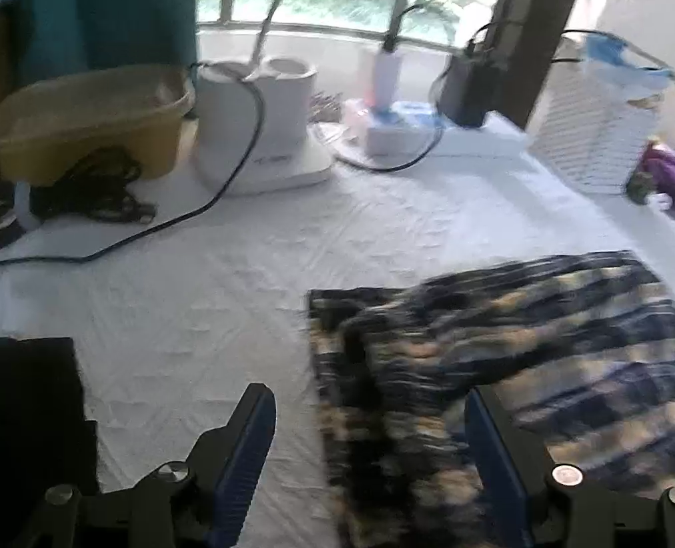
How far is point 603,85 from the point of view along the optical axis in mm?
309

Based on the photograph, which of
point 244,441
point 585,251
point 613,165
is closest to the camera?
point 244,441

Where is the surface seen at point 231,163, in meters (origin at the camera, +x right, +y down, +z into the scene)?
(-0.078, -0.081, 0.285)

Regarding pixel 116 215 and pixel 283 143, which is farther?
pixel 283 143

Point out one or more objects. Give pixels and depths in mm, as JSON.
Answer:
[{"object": "white appliance", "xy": [261, 129], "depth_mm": 288}, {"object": "plaid pants", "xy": [541, 383], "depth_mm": 149}, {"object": "tan tub", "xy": [94, 123], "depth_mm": 225}, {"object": "white sheet", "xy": [214, 316], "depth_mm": 206}]

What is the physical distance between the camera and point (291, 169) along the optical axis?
0.296 metres

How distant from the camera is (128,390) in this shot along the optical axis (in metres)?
0.167

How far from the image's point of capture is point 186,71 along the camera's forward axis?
0.976 feet

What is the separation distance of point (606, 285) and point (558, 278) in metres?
0.041

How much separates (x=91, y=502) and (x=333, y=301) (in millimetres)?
146

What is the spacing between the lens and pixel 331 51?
1.539 meters

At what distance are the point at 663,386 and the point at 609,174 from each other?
297 millimetres

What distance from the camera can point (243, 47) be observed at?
1.489 m

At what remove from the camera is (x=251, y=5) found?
1.517 m

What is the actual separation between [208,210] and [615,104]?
14.92 inches

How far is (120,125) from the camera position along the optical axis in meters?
0.234

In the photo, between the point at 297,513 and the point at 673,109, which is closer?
the point at 297,513

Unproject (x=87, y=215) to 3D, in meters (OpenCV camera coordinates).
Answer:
(-0.168, -0.040, 0.237)
